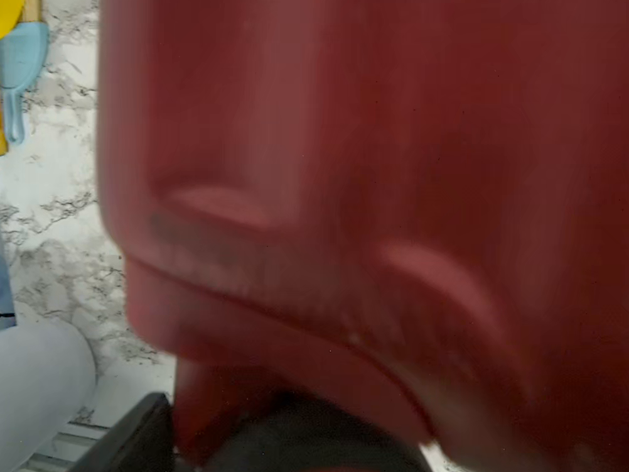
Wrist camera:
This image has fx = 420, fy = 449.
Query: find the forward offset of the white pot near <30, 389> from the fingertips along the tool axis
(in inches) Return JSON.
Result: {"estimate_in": 7.6}
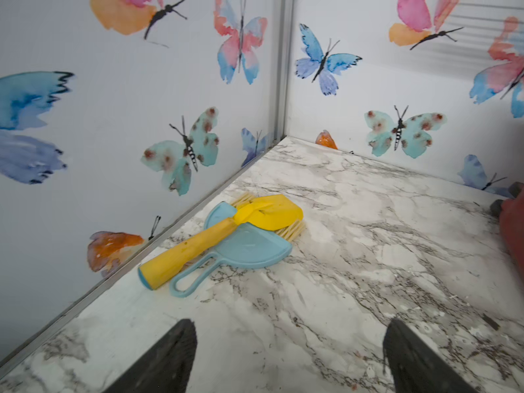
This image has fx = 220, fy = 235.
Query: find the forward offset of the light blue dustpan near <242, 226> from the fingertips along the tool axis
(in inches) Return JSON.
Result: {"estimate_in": 7.2}
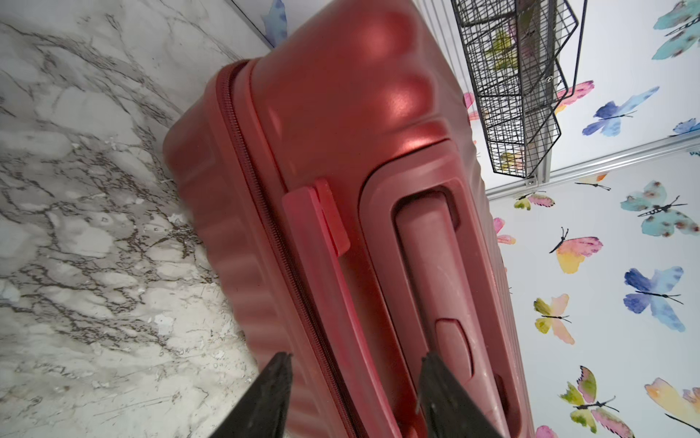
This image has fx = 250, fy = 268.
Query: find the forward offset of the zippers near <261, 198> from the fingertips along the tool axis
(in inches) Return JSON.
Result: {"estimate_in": 3.0}
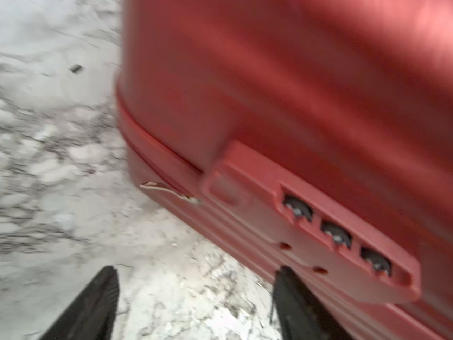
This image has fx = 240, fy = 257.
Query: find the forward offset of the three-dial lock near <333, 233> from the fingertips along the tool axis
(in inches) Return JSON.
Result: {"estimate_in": 0.8}
